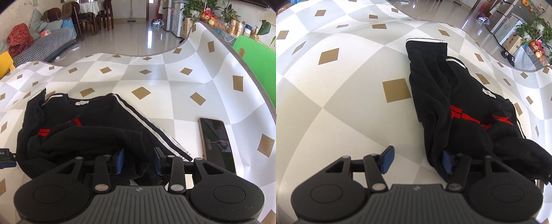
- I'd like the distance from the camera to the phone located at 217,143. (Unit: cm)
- About 24.8 cm
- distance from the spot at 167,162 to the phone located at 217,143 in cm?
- About 22.2 cm
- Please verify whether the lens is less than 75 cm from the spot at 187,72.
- Yes
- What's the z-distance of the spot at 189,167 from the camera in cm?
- About 8.3 cm
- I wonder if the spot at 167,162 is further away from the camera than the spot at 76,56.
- No
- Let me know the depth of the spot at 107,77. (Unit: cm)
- About 48.5 cm
